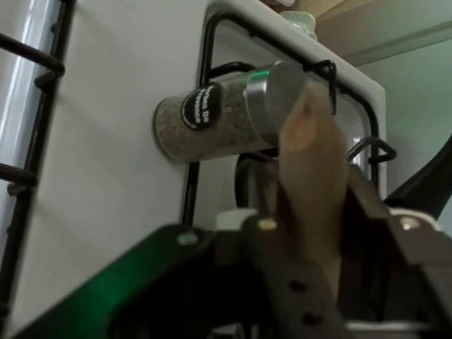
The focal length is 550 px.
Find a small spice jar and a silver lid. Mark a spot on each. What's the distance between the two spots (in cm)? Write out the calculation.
Small spice jar: at (222, 120), depth ≈ 29.4 cm
Silver lid: at (276, 80), depth ≈ 28.1 cm
Gap across the image ≈ 3.3 cm
Depth gap = 29.4 - 28.1 = 1.3 cm
Distance = √(gap across the image² + depth gap²) = √(3.3² + 1.3²) = 3.5 cm
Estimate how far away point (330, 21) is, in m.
0.74
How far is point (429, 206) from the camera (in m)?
0.42
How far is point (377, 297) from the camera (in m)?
0.13
